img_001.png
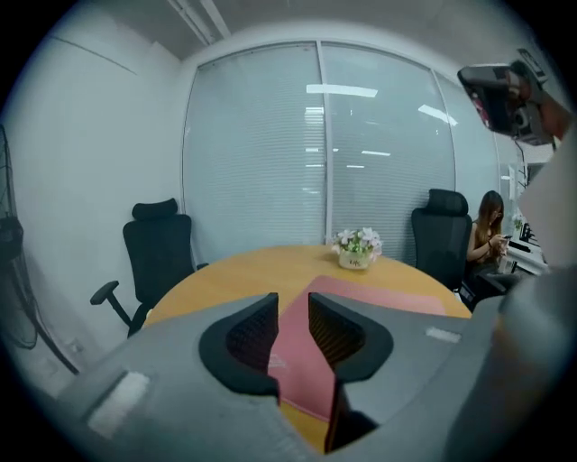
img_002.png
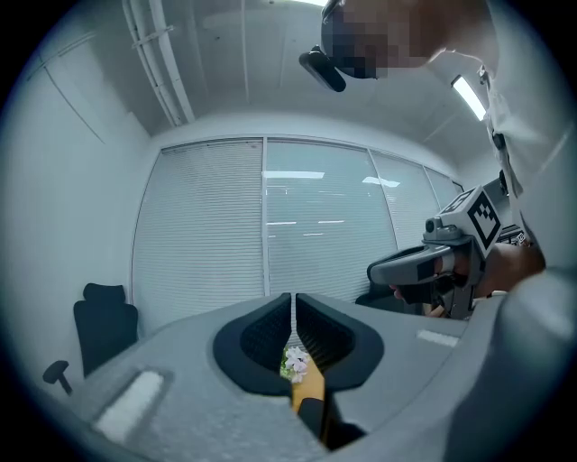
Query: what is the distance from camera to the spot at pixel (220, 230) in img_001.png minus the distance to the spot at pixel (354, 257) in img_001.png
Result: The spot at pixel (220, 230) in img_001.png is farther from the camera than the spot at pixel (354, 257) in img_001.png by 0.425 m.
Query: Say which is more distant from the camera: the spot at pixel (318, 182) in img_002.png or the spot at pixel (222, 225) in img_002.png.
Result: Comparing how far the spot at pixel (318, 182) in img_002.png and the spot at pixel (222, 225) in img_002.png are from the camera, the farther is the spot at pixel (318, 182) in img_002.png.
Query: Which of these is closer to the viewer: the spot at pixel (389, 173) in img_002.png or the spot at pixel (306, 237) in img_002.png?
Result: Of the spot at pixel (389, 173) in img_002.png and the spot at pixel (306, 237) in img_002.png, the camera is closer to the spot at pixel (306, 237) in img_002.png.
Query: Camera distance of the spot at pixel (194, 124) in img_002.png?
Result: From the lens, the spot at pixel (194, 124) in img_002.png is about 1.084 m away.
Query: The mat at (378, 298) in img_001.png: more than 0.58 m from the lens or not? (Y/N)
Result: N
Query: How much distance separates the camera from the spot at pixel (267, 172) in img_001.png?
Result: The image puts the spot at pixel (267, 172) in img_001.png at a depth of 0.831 m.
